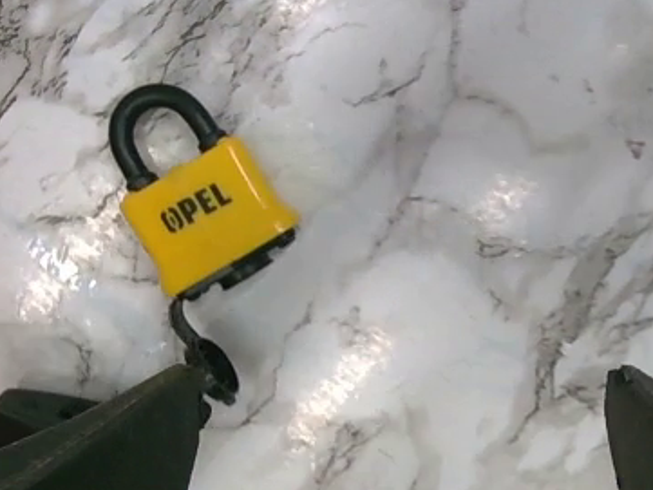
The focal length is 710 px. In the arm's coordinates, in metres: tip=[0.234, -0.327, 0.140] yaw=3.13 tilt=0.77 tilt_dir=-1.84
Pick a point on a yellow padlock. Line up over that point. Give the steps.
Yellow padlock: pixel (208, 219)
Going straight down, the gripper lands at: (341, 300)
Offset right in the image ≈ -0.043 m
Offset up in the image ≈ 0.031 m
Image right, in the arm's axes = (cos(yaw), sin(yaw)) = (cos(3.13), sin(3.13)) = (-1.000, 0.012)
Image up, in the arm's axes = (-sin(yaw), cos(yaw)) = (-0.012, -1.000)
Move = offset right · image right + offset up · image up = -0.043 · (-1.000, 0.012) + 0.031 · (-0.012, -1.000) = (0.043, -0.032) m
New position = tip + move = (0.234, -0.327) + (0.043, -0.032) = (0.277, -0.359) m
Length of the move = √(0.043² + (-0.032)²) = 0.054 m
Lined up already (within 0.02 m)? 0.054 ≥ 0.02, so no
